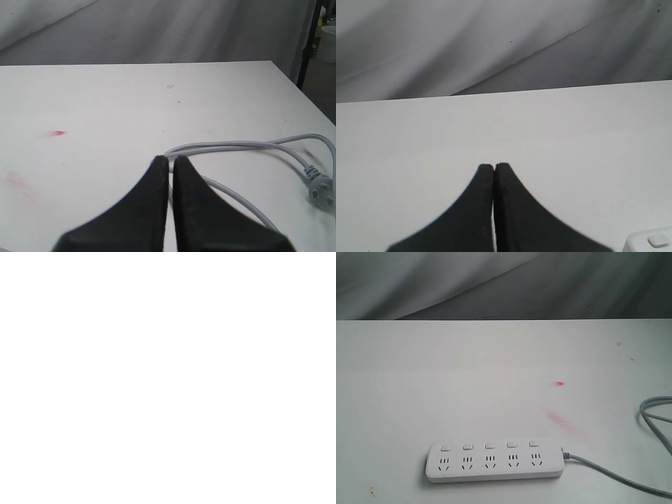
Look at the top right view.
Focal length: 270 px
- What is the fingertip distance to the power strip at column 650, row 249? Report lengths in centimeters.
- 22.3 cm
